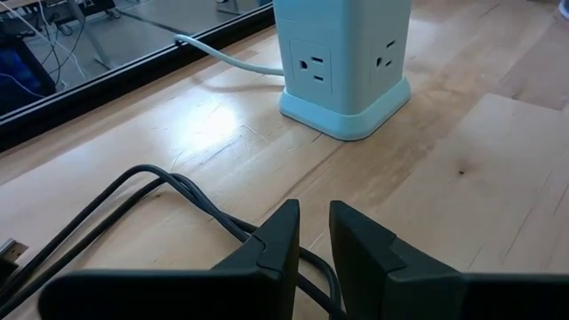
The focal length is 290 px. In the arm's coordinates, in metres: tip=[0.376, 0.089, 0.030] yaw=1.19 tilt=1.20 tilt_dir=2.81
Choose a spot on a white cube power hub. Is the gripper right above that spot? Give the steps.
White cube power hub: pixel (342, 36)
Going straight down, the gripper lands at: (318, 261)
Error right in the image ≈ 0.024 m
Error up in the image ≈ 0.094 m
Image right, in the arm's axes = (cos(yaw), sin(yaw)) = (cos(1.19), sin(1.19)) = (0.372, 0.928)
Image up, in the arm's axes = (-sin(yaw), cos(yaw)) = (-0.928, 0.372)
Move = error right * image right + error up * image up = 0.024 * (0.372, 0.928) + 0.094 * (-0.928, 0.372) = (-0.078, 0.057) m
Target = tip + move = (0.376, 0.089) + (-0.078, 0.057) = (0.298, 0.146) m
Distance to move = sqrt((-0.078)^2 + 0.057^2) = 0.097 m
Lined up (within 0.02 m)? 0.097 >= 0.02, so no
